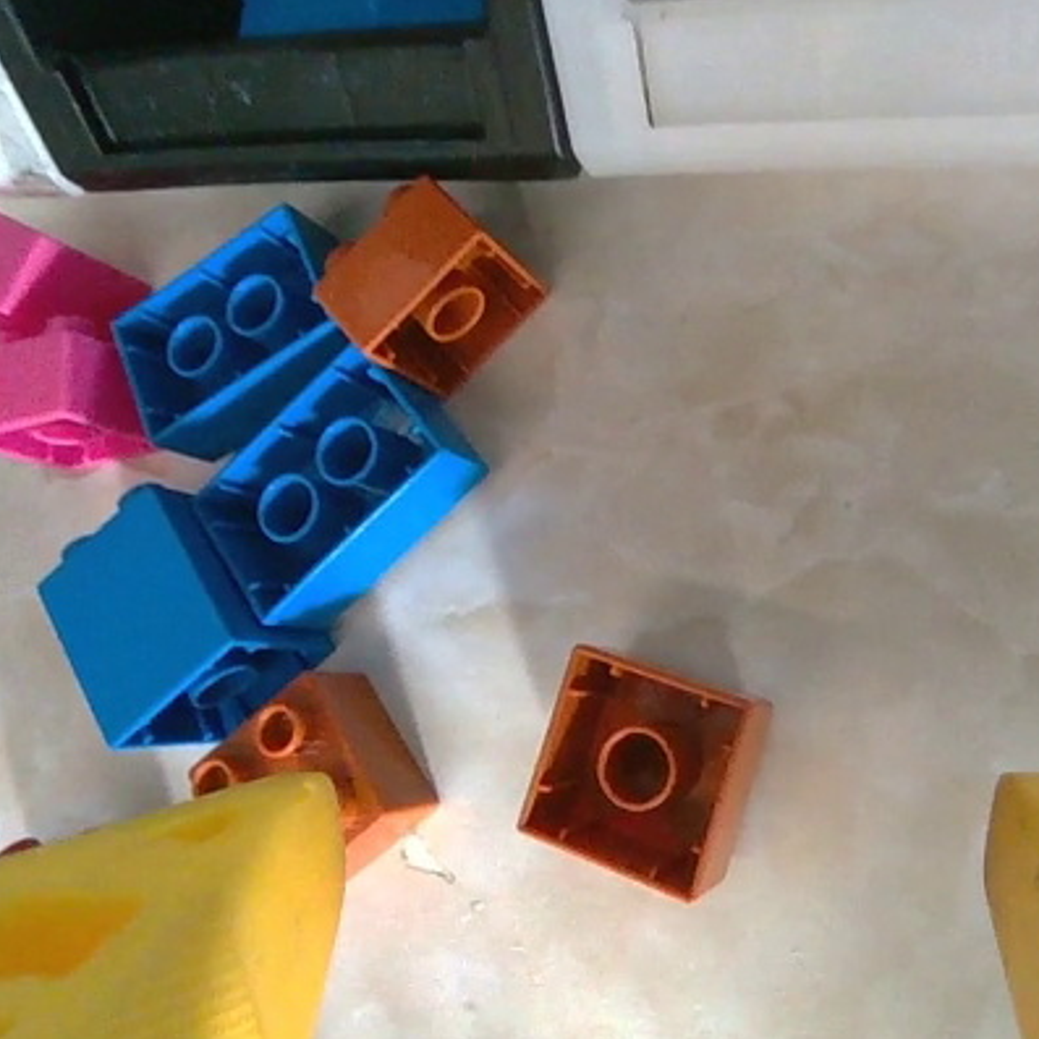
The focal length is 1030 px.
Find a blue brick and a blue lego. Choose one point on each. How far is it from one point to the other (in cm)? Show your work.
Blue brick: at (231, 336), depth ~ 21.2 cm
Blue lego: at (365, 464), depth ~ 20.3 cm
Difference across the image ~ 4.0 cm
Depth difference = 21.2 - 20.3 = 0.9 cm
Distance = sqrt(difference across the image**2 + depth difference**2) = sqrt(4.0**2 + 0.9**2) = 4.1 cm
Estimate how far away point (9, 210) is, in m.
0.270
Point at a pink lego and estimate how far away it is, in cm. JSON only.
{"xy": [45, 399], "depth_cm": 20.8}
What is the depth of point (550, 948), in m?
0.184
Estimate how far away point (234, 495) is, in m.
0.204
